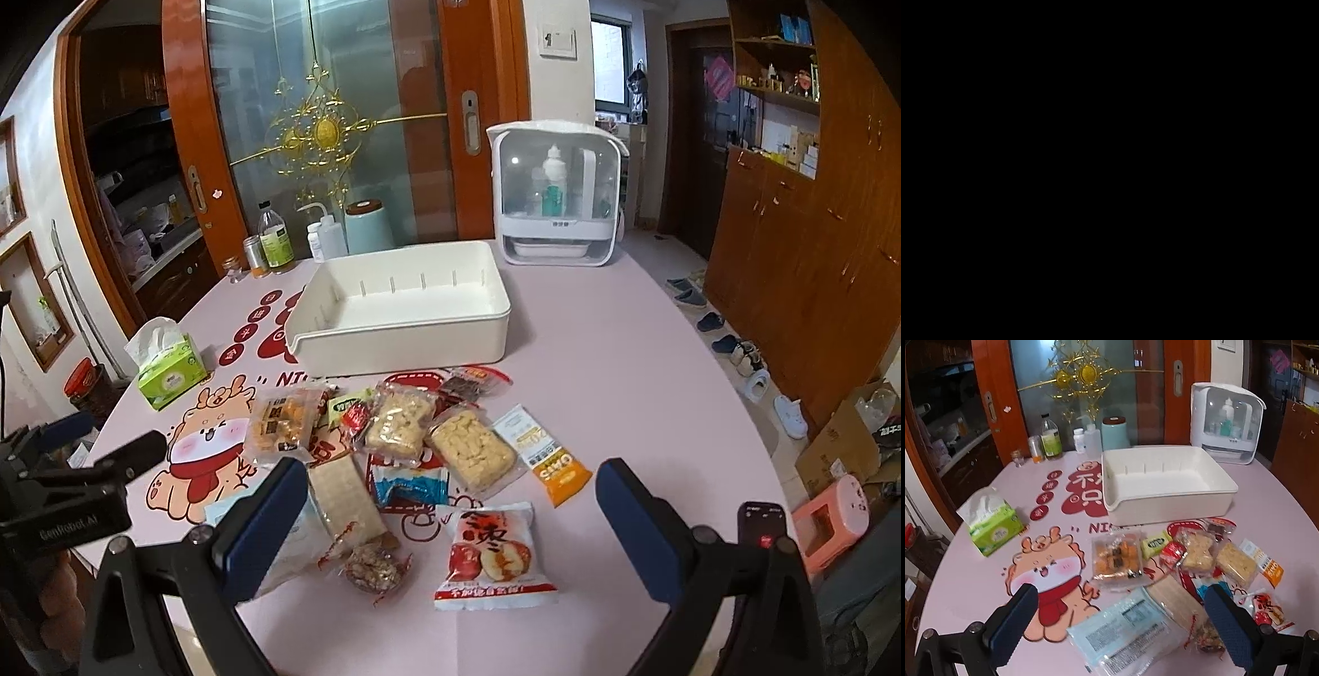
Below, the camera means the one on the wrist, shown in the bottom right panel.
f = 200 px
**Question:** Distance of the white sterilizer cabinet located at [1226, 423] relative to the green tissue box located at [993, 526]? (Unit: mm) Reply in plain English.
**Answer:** Measured in 3D, the distance from the green tissue box located at [993, 526] to the white sterilizer cabinet located at [1226, 423] is 790mm.

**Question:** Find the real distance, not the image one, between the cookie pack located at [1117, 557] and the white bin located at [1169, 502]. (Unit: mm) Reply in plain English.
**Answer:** The 3D distance between the cookie pack located at [1117, 557] and the white bin located at [1169, 502] comes to 165mm.

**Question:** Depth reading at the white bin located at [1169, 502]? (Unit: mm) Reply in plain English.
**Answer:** The camera sees the white bin located at [1169, 502] at a depth of 400mm.

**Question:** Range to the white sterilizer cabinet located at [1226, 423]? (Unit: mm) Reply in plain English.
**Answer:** The camera sees the white sterilizer cabinet located at [1226, 423] at a depth of 583mm.

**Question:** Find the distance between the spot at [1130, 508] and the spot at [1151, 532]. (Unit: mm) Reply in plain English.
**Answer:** The Euclidean distance from the spot at [1130, 508] to the spot at [1151, 532] measures 76mm.

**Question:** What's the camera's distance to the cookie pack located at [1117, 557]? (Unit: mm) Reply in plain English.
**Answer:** The cookie pack located at [1117, 557] appears at a camera distance of 325mm.

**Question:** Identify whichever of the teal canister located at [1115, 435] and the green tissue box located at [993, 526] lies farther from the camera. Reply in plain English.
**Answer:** When the teal canister located at [1115, 435] and the green tissue box located at [993, 526] are compared by camera distance, the farther is the teal canister.

